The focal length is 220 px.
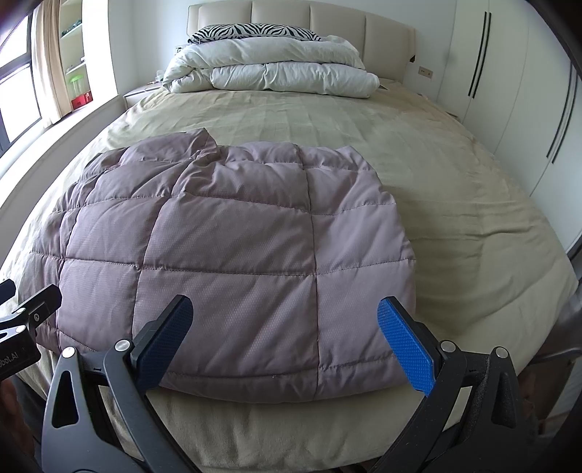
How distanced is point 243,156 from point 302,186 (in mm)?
93

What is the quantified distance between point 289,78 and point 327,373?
0.96 metres

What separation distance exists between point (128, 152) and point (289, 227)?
27.3 centimetres

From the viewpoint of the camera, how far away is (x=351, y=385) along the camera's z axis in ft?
0.48

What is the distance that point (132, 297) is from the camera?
13.9 centimetres

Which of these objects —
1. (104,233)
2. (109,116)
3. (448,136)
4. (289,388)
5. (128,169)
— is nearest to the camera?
(289,388)

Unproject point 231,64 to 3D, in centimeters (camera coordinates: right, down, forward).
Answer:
(-22.4, -71.6, 73.6)

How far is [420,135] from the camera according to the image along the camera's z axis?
23.76 inches

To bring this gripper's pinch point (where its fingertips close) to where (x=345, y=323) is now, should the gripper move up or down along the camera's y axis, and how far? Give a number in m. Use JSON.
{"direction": "down", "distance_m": 0.034}

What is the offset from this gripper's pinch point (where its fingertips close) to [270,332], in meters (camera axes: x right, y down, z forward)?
(-0.011, 0.034, 0.020)

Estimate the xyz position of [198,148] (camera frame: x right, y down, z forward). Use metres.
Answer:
(-0.117, -0.114, 0.274)

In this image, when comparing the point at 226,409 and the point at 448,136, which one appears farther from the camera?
the point at 448,136

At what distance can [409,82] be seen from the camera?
1522 millimetres

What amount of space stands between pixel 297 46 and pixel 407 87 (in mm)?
1566

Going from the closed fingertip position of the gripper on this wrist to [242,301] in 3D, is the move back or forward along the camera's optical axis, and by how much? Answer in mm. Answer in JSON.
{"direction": "forward", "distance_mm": 28}

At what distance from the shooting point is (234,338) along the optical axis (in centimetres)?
14.2

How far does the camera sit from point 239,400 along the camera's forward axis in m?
0.14

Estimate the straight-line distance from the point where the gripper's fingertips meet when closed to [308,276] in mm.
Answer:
56

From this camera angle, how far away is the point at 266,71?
746 mm

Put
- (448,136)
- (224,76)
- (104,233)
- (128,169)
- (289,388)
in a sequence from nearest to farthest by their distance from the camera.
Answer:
(289,388)
(104,233)
(128,169)
(448,136)
(224,76)

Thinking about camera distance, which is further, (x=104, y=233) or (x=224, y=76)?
(x=224, y=76)

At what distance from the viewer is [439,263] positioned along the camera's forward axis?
0.904 ft

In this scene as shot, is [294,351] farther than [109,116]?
No

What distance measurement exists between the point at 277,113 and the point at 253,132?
0.17m

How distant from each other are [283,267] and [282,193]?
0.08 meters

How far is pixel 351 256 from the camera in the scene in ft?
0.64

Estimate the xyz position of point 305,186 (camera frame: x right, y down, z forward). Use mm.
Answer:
(22, -51, 243)
